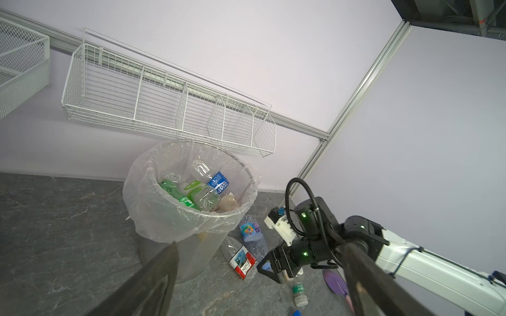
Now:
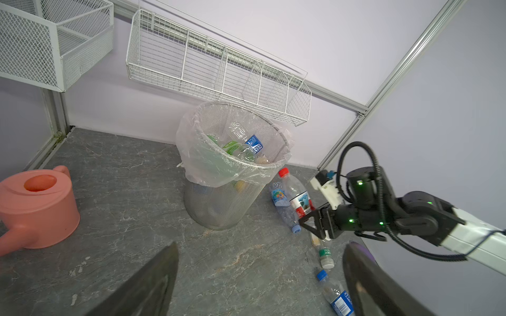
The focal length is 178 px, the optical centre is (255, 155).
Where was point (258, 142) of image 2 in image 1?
[223, 179]
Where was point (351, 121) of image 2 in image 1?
[315, 146]
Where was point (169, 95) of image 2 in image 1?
[123, 129]
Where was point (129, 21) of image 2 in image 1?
[69, 55]
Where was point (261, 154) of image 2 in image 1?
[228, 191]
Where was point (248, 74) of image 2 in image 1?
[212, 107]
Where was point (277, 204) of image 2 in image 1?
[246, 239]
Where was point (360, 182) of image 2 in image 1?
moved
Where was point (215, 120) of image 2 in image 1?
[175, 159]
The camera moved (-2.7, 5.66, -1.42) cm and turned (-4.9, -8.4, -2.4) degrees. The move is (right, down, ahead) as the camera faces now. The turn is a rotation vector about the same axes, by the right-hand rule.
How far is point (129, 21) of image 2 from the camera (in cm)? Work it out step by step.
Match in image 1: (69, 55)
Lens distortion: small, but non-square pixels can throw off triangulation
Depth by eye ~ 48.5 cm
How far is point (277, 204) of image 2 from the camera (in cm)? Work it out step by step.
Match in image 1: (246, 239)
Lens distortion: small, but non-square pixels can throw off triangulation
Depth by eye ~ 67.0 cm
